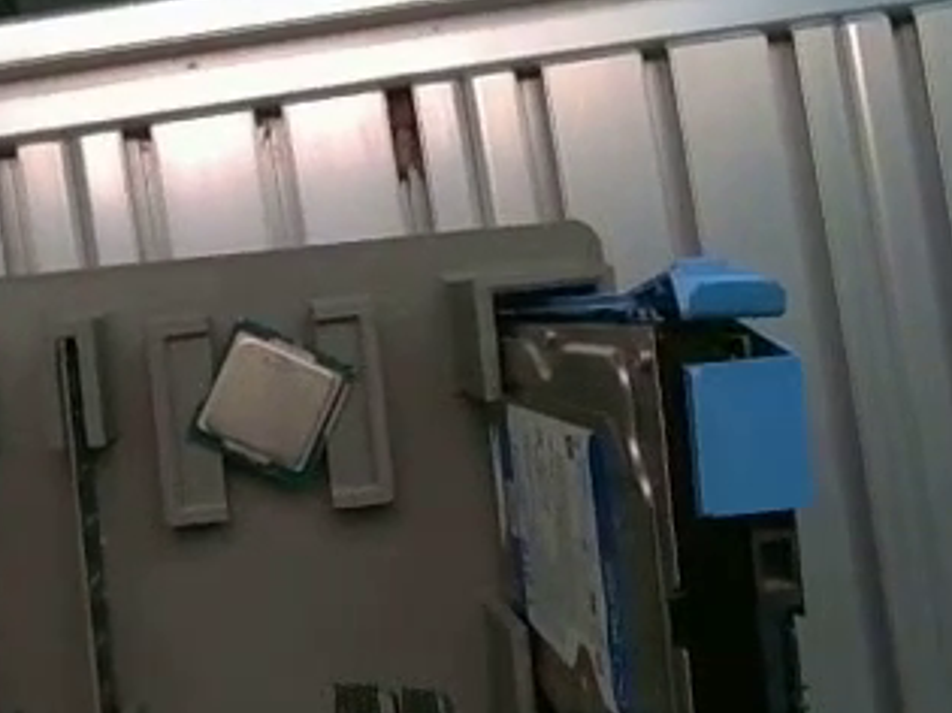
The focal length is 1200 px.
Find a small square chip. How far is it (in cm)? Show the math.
Position in the image: (273, 400)
Endpoints: (247, 462), (298, 346)
Size in pixels = √((298 − 247)² + (462 − 346)²) = 127 px
Physical size ≈ 3.6 cm
Distance from the camera = focal length × physical size / size in pixels = 1200 × 3.6 / 127 = 34.0 cm
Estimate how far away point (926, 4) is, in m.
0.371
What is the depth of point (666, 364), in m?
0.206
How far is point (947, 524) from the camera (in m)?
0.367
